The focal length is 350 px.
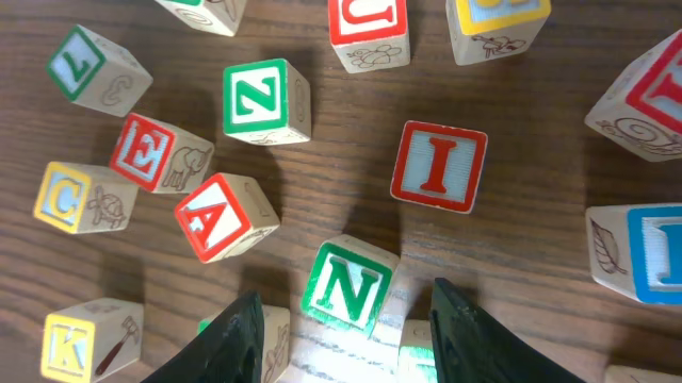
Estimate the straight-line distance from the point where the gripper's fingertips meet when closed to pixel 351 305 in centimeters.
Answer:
3.7

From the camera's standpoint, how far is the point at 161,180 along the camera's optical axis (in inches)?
6.15

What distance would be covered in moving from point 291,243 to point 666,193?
0.511ft

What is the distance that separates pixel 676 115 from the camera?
4.23 inches

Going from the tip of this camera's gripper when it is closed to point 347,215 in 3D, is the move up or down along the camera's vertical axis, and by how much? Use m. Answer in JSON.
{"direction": "up", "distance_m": 0.023}

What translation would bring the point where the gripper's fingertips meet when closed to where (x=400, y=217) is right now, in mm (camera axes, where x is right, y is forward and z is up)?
(29, 62, 22)

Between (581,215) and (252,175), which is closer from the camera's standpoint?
(581,215)

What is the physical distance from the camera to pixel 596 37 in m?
0.140

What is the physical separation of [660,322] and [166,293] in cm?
22.2

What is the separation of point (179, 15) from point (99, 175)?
0.298ft

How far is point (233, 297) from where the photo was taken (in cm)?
17.6

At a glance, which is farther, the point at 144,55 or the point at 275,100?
the point at 144,55

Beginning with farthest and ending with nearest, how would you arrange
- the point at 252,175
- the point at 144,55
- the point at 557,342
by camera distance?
the point at 144,55 > the point at 252,175 > the point at 557,342

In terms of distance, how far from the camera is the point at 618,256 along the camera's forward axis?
116mm

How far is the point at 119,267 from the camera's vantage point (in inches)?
7.68

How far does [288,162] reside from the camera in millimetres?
172

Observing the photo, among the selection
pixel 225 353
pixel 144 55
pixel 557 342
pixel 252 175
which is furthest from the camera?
pixel 144 55

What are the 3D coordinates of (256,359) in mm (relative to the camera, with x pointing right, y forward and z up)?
(-21, 90, -44)

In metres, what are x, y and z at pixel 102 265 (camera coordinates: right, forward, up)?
(-0.136, 0.198, -0.044)

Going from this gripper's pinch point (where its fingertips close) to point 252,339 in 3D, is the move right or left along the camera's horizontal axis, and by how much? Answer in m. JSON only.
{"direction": "left", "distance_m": 0.021}

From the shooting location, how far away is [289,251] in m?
0.169

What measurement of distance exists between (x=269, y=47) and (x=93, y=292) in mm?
172

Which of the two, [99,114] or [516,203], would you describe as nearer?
[516,203]

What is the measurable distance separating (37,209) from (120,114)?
64 mm

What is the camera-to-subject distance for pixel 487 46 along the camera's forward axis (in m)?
0.136

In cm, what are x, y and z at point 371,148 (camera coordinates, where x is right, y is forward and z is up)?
(1.6, 16.2, 1.9)

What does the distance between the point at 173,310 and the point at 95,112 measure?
4.99 inches
